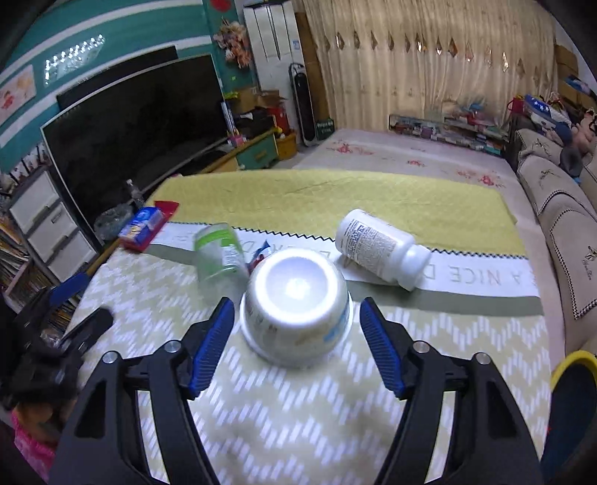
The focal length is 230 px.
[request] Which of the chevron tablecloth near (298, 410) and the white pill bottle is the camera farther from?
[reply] The white pill bottle
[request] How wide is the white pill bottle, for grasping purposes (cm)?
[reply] 4.6 centimetres
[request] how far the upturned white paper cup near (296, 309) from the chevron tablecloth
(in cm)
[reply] 8.1 centimetres
